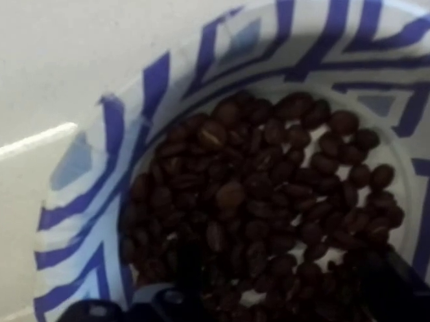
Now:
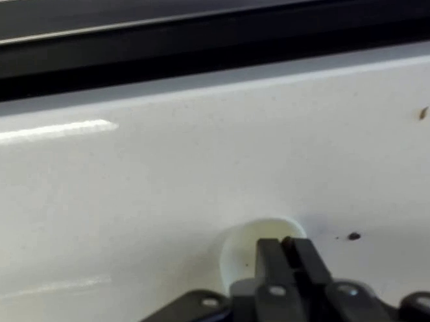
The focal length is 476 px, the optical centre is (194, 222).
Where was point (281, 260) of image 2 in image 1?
on the gripper
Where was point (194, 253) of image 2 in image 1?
out of view
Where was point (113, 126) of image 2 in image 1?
out of view
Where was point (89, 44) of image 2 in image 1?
out of view
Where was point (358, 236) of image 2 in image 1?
out of view
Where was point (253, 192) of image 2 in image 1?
out of view
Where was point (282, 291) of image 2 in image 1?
on the gripper
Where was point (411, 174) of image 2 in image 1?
out of view
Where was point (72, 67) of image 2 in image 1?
out of view
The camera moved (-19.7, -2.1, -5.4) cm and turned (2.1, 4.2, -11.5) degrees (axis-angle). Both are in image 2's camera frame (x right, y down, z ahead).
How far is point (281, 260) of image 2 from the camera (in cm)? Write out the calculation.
Same point in image 1: it moves with the camera, so can't triangulate
Depth by eye ~ 14.8 cm
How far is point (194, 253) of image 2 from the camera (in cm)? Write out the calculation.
Same point in image 1: out of view, so can't triangulate
Depth by eye ~ 20.0 cm
